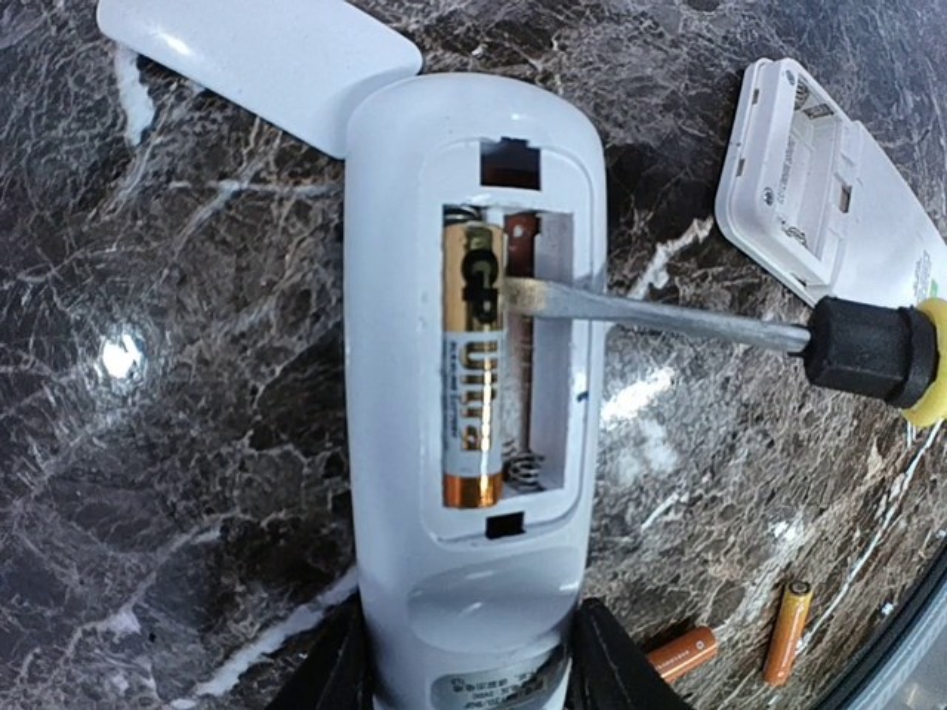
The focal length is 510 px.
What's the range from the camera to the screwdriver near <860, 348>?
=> 5.4 cm
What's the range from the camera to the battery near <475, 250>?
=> 7.0 cm
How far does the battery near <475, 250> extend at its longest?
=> 4.3 cm
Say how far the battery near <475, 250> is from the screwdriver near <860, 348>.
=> 5.6 cm
